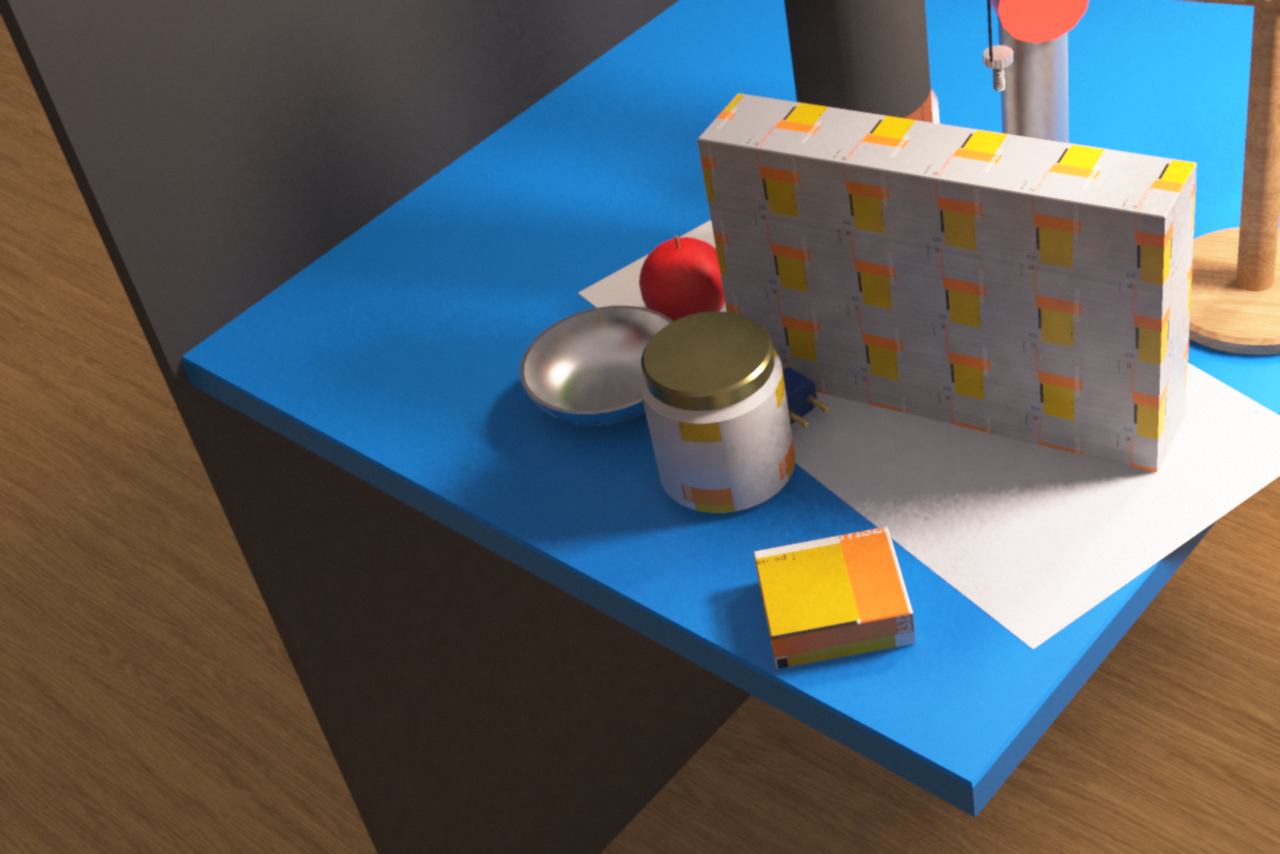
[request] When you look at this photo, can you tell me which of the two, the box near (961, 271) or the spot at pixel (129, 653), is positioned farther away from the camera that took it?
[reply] the spot at pixel (129, 653)
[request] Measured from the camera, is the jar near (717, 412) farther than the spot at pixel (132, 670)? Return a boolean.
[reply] false
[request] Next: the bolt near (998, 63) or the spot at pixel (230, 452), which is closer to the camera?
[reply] the bolt near (998, 63)
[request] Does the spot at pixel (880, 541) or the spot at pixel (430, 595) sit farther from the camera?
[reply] the spot at pixel (430, 595)
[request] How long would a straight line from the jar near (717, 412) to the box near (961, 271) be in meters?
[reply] roughly 0.17 metres
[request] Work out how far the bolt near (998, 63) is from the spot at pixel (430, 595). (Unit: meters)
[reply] roughly 0.78 metres
